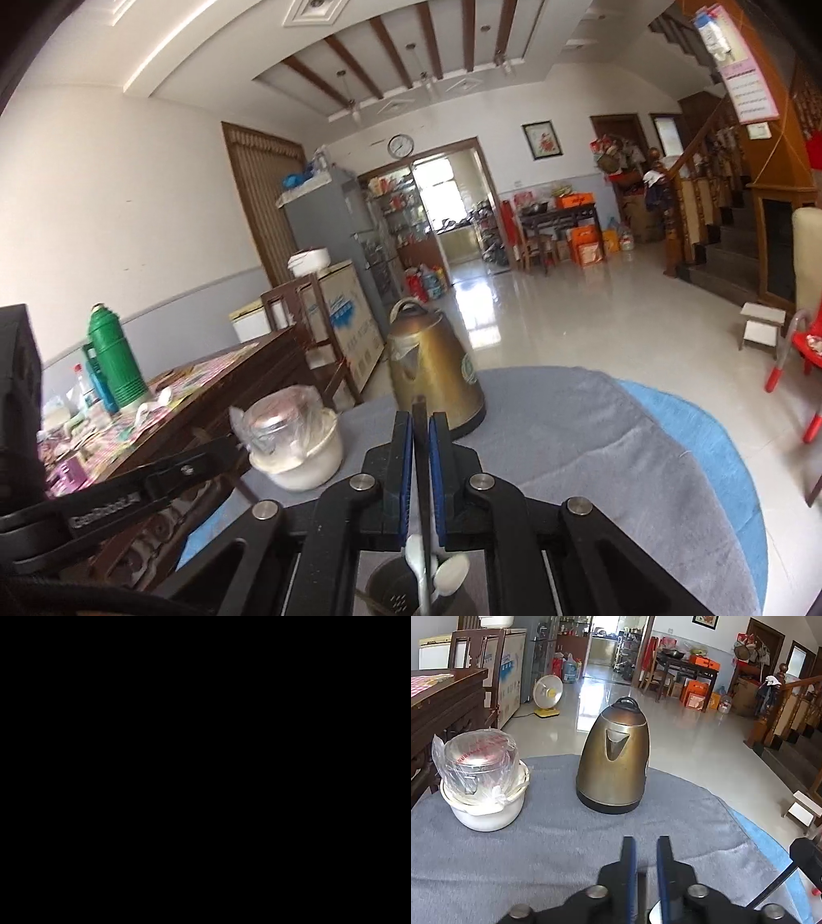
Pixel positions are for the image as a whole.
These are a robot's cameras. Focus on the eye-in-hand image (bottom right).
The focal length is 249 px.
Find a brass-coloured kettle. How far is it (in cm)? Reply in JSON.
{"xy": [613, 765], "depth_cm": 47.4}
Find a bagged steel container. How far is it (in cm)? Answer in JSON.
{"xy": [481, 785], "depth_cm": 33.2}
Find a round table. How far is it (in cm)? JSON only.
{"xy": [481, 866], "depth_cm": 32.9}
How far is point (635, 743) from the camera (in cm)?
47.3
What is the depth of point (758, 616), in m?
3.59
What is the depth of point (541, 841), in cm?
41.3
